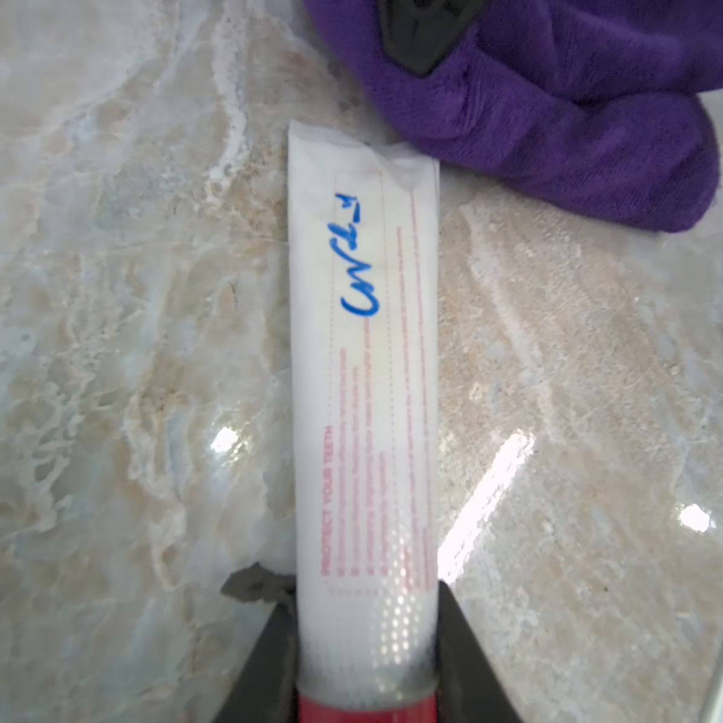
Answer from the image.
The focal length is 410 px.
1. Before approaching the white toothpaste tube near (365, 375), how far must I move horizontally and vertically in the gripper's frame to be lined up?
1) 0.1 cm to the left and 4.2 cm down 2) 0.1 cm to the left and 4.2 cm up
2
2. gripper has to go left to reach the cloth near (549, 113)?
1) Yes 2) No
2
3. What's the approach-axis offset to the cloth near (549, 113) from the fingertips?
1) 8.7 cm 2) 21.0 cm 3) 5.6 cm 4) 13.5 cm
1
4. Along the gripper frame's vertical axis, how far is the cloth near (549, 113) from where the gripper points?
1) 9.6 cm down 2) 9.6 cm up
2
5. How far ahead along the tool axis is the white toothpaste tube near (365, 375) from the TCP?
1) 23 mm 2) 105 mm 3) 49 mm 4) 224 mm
1
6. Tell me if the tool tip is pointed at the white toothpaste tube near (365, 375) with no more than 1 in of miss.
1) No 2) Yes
1
